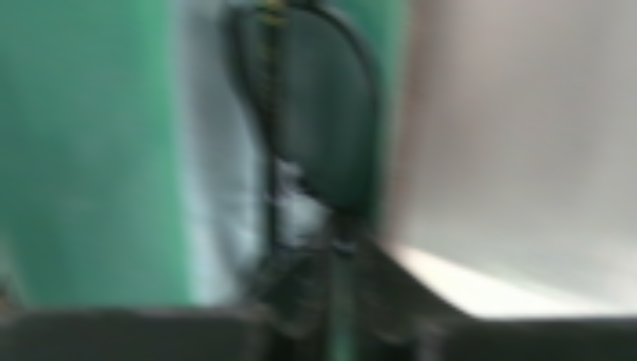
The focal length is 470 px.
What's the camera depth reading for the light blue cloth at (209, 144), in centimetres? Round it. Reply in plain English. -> I'd estimate 15 cm.
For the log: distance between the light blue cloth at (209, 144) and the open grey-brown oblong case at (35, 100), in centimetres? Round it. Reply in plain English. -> The distance is about 5 cm.
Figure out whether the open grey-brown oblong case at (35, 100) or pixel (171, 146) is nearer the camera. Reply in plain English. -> The open grey-brown oblong case at (35, 100), it seems.
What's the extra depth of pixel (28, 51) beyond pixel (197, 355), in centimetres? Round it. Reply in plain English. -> It's 8 cm deeper.
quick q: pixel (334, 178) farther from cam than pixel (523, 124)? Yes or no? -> Yes.
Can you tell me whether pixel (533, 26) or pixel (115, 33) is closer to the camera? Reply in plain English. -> The closer one is pixel (533, 26).
